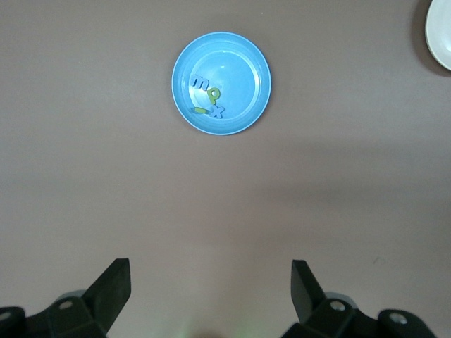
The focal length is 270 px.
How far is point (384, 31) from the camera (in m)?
0.535
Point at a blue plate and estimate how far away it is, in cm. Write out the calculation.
Pixel: (221, 75)
Opposite edges: (221, 32), (221, 134)
Apparent size = 134 − 32 = 102 px
Physical size ≈ 19.9 cm
Depth = focal length × physical size / apparent size = 270 × 19.9 / 102 = 52.7 cm
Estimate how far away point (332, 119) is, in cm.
57.2
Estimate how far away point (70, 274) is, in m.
0.668
